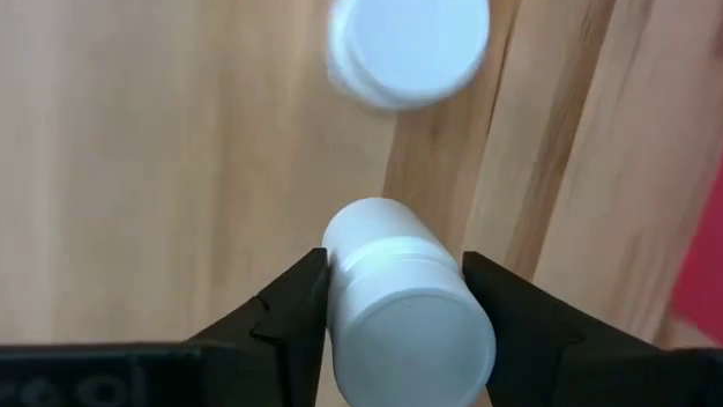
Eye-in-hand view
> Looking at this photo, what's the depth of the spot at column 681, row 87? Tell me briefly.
Its depth is about 7.1 inches.
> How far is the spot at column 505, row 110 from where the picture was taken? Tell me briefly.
I'd estimate 6.7 inches.
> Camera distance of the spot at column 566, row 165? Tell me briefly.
Maybe 7.1 inches.
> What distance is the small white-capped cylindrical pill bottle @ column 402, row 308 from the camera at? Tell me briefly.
3.0 inches from the camera.
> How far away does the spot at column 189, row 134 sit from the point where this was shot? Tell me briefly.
The spot at column 189, row 134 sits about 6.1 inches away.
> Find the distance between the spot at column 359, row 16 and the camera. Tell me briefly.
Maybe 3.5 inches.
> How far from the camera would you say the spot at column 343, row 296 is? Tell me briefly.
Close to 3.3 inches.
